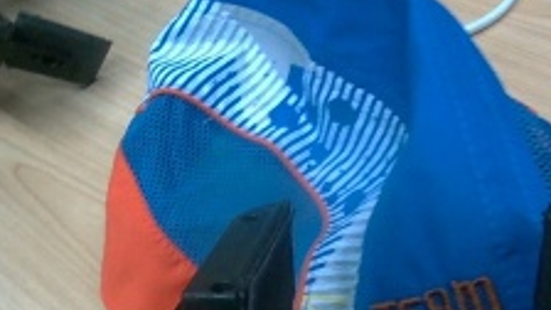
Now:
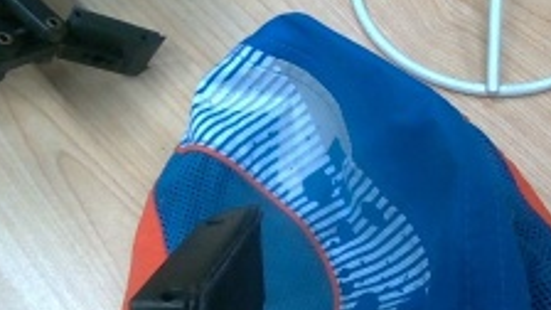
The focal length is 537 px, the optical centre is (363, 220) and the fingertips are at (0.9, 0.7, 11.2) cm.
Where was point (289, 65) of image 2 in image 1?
[236, 8]
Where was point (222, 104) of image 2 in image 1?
[179, 57]
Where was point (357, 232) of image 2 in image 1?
[330, 146]
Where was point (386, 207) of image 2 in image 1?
[354, 93]
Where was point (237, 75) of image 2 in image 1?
[189, 27]
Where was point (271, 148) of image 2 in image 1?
[233, 87]
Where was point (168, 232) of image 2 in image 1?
[141, 178]
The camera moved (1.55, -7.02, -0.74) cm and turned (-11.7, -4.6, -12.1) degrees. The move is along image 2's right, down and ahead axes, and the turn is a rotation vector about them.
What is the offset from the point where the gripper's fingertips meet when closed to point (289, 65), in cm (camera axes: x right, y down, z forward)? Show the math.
Same point in image 1: (236, 8)
Lens distortion: small
Corrected for the turn = (236, 8) rotated by (11.7, 4.6, 12.1) degrees = (333, -148)
Parallax in y = -148 - 65 = -213 px
Pixels from centre = -148 - 220 = -368 px
Depth = (focal length · move down - pixels from centre · move ahead) / parallax = (537 · (-7.02) - (-368) · (-0.74)) / (-213) = (-3769.74 - 272.32) / (-213) = -4042.06 / (-213) = 19.0 cm
Right of the camera = (x - centre x) · depth / focal length = (289 - 363) · 19.0 / 537 = -2.6 cm
Down from the camera = (y - centre y) · depth / focal length = (65 - 220) · 19.0 / 537 = -5.5 cm
From the fingertips = (right, down, depth) - fingertips = (-2.6, -5.5, 19.0) - (0.9, 0.7, 11.2) = (-3.5, -6.2, 7.8) cm
Between the fingers? no
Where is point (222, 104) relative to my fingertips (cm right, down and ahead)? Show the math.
Same point in image 1: (179, 57)
Lens distortion: small
Corrected for the turn = (179, 57) rotated by (11.7, 4.6, 12.1) degrees = (263, -101)
Parallax in y = -101 - 104 = -205 px
Pixels from centre = -101 - 220 = -321 px
Depth = (focal length · move down - pixels from centre · move ahead) / parallax = (537 · (-7.02) - (-321) · (-0.74)) / (-205) = (-3769.74 - 237.54) / (-205) = -4007.28 / (-205) = 19.5 cm
Right of the camera = (x - centre x) · depth / focal length = (222 - 363) · 19.5 / 537 = -5.1 cm
Down from the camera = (y - centre y) · depth / focal length = (104 - 220) · 19.5 / 537 = -4.2 cm
From the fingertips = (right, down, depth) - fingertips = (-5.1, -4.2, 19.5) - (0.9, 0.7, 11.2) = (-6.0, -4.9, 8.3) cm
Between the fingers? no
